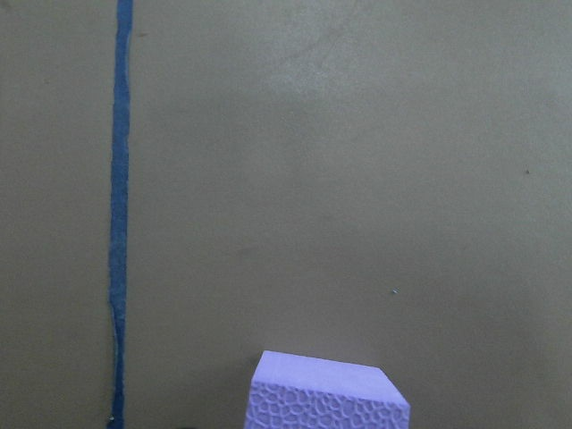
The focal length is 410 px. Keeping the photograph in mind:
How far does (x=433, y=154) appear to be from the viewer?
23.3 cm

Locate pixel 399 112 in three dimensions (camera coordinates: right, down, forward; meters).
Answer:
(0.064, -0.058, 0.237)

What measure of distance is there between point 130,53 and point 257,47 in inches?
2.99

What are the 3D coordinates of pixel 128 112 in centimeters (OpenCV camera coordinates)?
(-9.2, -5.9, 23.9)

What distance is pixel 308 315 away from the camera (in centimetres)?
22.1

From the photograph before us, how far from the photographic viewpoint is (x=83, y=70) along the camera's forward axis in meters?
0.244

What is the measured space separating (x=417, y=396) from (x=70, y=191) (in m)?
0.219

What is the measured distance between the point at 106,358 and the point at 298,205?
131 millimetres

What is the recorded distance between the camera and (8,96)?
242mm

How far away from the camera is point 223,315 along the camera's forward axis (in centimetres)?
22.1

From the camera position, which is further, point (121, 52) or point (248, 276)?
point (121, 52)

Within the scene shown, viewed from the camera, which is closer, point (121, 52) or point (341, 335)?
point (341, 335)

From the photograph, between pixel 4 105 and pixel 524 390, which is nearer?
pixel 524 390

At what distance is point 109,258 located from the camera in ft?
0.744

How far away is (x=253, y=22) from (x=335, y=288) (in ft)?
0.534

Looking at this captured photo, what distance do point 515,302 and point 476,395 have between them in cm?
5.3

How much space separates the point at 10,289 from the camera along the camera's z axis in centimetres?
22.5

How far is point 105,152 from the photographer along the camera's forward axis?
0.774 feet

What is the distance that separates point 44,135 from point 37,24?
71mm

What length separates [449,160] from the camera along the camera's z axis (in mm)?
232

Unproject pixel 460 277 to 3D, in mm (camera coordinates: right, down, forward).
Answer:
(93, 35, 222)
